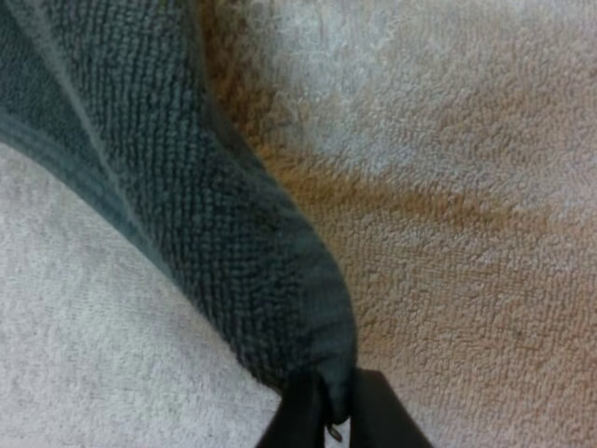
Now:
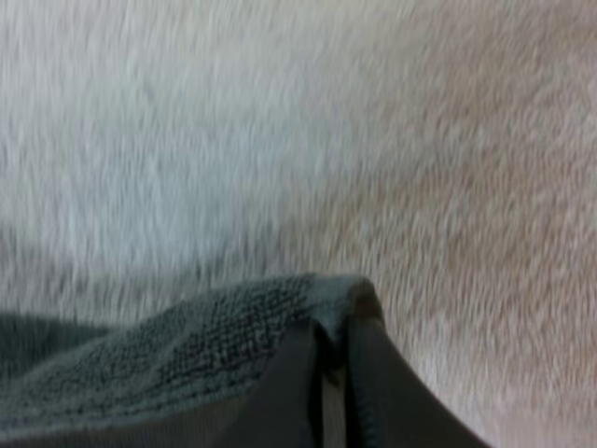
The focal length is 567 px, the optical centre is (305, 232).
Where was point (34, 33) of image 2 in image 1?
out of view
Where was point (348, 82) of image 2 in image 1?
out of view
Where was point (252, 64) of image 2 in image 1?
out of view
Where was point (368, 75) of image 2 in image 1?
out of view
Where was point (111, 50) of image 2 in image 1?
out of view
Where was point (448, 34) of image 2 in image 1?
out of view
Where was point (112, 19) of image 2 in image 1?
out of view
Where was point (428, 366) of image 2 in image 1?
out of view
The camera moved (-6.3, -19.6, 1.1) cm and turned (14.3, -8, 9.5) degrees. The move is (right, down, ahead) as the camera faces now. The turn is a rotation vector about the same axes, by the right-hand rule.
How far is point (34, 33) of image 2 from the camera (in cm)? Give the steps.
Match in image 1: out of view, so can't triangulate
Depth by eye: about 25.3 cm
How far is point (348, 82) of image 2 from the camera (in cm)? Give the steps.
Match in image 1: out of view, so can't triangulate
Depth by eye: about 23.8 cm
